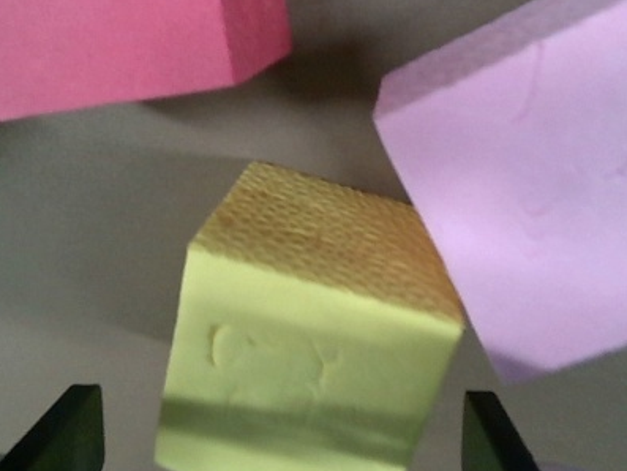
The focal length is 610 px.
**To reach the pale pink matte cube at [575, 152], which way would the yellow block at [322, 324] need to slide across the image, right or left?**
Right.

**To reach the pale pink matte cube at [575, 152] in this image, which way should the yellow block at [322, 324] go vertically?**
Up.

